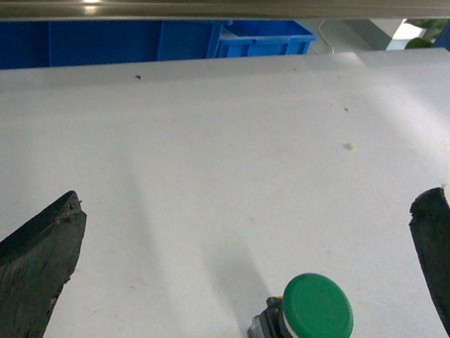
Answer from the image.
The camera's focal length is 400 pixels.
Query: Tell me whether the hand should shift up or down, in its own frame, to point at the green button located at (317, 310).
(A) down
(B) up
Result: A
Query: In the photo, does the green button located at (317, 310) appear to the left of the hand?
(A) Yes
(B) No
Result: B
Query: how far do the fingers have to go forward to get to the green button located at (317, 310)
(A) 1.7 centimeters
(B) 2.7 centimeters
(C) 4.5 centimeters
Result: C
